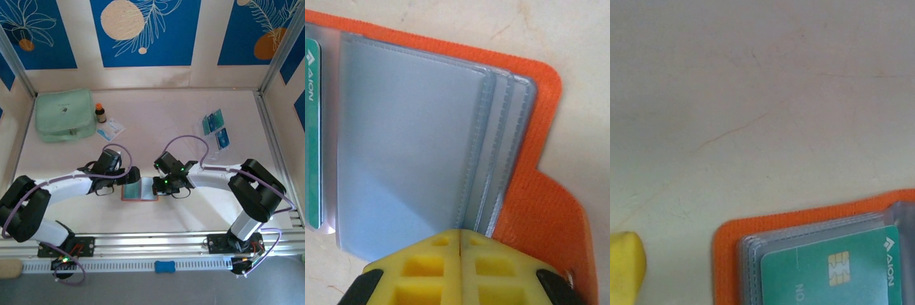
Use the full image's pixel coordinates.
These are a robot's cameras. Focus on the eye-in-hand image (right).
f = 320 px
- Find: distance between gripper tips and the green credit card near column 834, row 281. Give it in cm.
- The fingertips are 2.6 centimeters from the green credit card near column 834, row 281.
